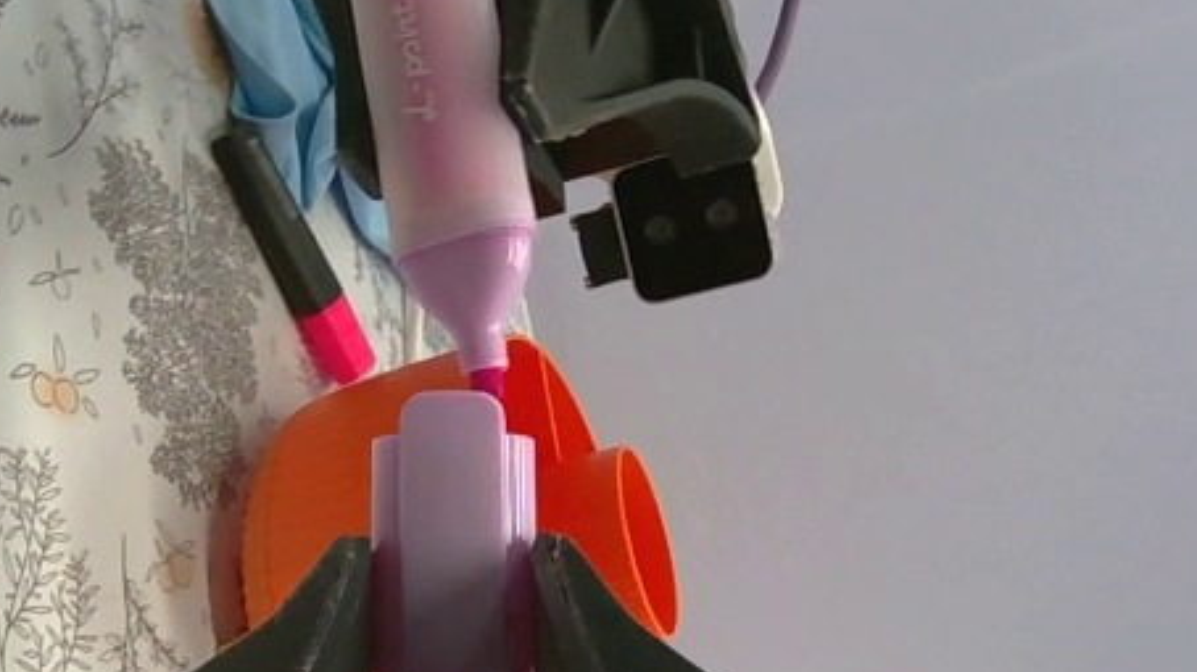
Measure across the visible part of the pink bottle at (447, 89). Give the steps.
True span ≈ 2.1 cm
Opposite edges: (369, 104), (496, 81)
Span in pixels = sqrt((496 - 369)^2 + (104 - 81)^2) = 129 px
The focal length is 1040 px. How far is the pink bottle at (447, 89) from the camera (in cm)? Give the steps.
Distance = focal length * true span / span in pixels = 1040 * 2.1 / 129 = 16.9 cm
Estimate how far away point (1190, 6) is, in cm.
60.8
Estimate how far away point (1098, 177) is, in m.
0.62
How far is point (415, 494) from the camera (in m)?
0.14
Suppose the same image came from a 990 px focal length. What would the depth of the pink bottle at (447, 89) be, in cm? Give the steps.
Distance = focal length * true span / span in pixels = 990 * 2.1 / 129 = 16.1 cm
